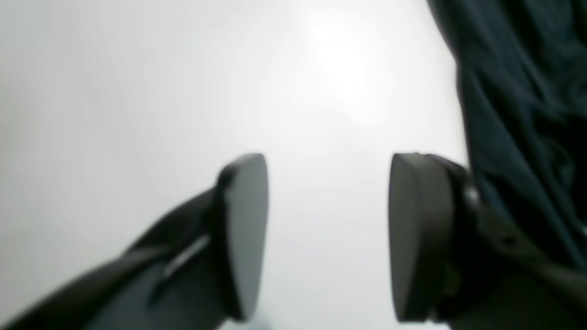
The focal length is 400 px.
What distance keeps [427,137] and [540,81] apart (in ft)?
0.319

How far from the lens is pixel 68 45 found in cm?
17.5

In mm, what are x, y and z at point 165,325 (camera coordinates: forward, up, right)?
(78, -31, -25)

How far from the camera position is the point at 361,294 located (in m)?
0.177

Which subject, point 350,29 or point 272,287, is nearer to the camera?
point 272,287

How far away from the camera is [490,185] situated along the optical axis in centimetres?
21.3

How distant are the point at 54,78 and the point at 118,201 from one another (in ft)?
0.180

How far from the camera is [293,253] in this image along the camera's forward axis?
174 mm

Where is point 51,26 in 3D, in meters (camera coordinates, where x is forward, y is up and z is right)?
(0.175, 0.054, -0.096)

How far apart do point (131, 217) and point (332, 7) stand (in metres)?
0.142

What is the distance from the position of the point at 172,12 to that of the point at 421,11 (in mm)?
134

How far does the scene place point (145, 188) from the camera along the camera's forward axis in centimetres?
16.6

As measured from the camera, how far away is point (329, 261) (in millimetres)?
177

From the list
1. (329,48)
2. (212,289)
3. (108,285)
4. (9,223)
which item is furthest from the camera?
(329,48)

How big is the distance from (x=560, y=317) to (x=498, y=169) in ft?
0.572

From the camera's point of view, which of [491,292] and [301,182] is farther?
[301,182]

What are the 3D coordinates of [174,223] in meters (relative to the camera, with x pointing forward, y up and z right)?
(0.089, -0.013, -0.025)

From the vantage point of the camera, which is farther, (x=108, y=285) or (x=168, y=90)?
(x=168, y=90)

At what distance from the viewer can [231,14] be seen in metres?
0.198

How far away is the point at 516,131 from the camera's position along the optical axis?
224 millimetres

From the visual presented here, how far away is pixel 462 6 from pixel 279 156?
147 millimetres

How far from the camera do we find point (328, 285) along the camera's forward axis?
0.570ft

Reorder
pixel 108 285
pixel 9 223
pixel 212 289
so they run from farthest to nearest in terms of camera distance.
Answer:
pixel 9 223 > pixel 212 289 > pixel 108 285
